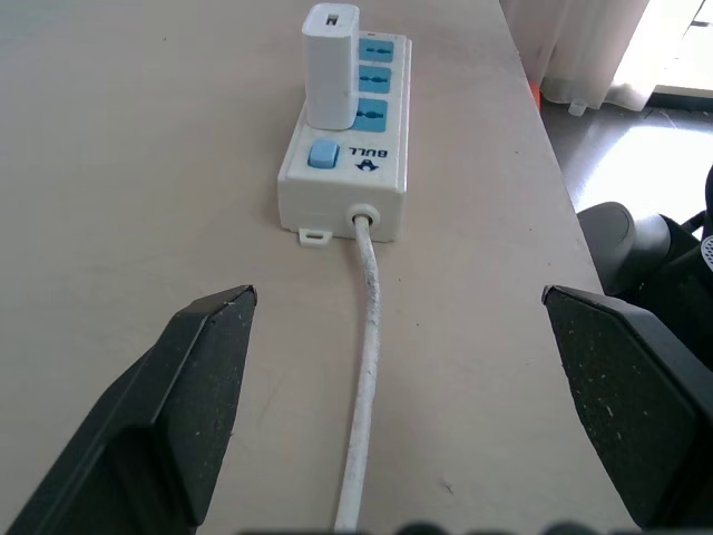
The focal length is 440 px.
[request] Tell me how far into the scene point (632,258) sits, measured from the camera.
[A] 126.5 cm [B] 31.3 cm [C] 15.6 cm [D] 62.9 cm
[reply] B
[request] Tell me how far into the scene point (521,192) sits, measured from the camera.
[A] 14.0 cm [B] 8.0 cm [C] 24.5 cm
[reply] C
[request] Tell me how far into the scene point (328,398) sits, measured from the camera.
[A] 15.4 cm [B] 4.7 cm [C] 7.0 cm [D] 10.4 cm
[reply] A
[request] Tell me how far into the scene point (139,317) sits, measured from the camera.
[A] 17.5 cm [B] 11.0 cm [C] 44.4 cm [D] 27.9 cm
[reply] A
[request] Tell me how far into the scene point (492,315) sits, measured from the camera.
[A] 6.0 cm [B] 10.6 cm [C] 18.7 cm
[reply] C
[request] Tell me how far into the scene point (230,146) sits, measured from the camera.
[A] 12.7 cm [B] 25.5 cm
[reply] B
[request] Find the distance between point (349,353) and the camera.
[A] 31.2 cm [B] 16.8 cm [C] 9.0 cm
[reply] B
